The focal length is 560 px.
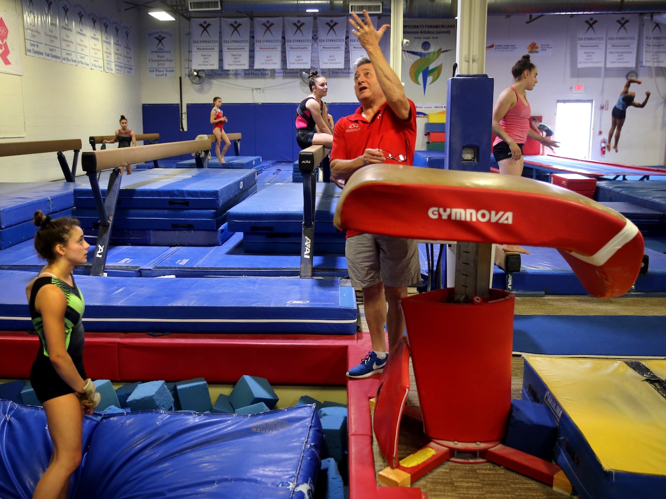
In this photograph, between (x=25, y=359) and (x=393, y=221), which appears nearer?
(x=393, y=221)

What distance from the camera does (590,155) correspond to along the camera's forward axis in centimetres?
1501

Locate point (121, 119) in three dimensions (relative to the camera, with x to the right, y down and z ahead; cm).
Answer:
(-423, -259, 1107)

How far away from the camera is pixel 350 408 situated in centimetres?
232

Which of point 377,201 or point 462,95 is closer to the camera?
point 377,201

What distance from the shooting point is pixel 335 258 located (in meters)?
4.78

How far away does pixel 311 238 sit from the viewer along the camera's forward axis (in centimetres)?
441

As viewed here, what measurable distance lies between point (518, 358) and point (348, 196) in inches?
73.9

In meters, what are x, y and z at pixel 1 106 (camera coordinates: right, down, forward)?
(-5.31, -2.29, 8.88)

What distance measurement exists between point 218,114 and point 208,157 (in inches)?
63.9

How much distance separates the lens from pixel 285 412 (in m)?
2.55

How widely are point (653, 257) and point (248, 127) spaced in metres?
12.4

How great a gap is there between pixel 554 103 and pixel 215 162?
31.4ft

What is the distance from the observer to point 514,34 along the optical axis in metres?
14.6

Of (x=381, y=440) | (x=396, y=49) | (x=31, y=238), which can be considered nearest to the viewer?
(x=381, y=440)

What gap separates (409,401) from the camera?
238cm

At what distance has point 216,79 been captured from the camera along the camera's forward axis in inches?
595

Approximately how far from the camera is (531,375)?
7.40 feet

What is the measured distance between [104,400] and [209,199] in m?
2.70

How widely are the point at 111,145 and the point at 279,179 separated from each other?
17.9ft

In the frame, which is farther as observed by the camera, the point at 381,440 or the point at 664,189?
the point at 664,189

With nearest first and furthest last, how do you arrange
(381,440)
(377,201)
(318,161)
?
1. (377,201)
2. (381,440)
3. (318,161)

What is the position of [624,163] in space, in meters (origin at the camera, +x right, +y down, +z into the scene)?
(7.64, -2.26, 14.59)
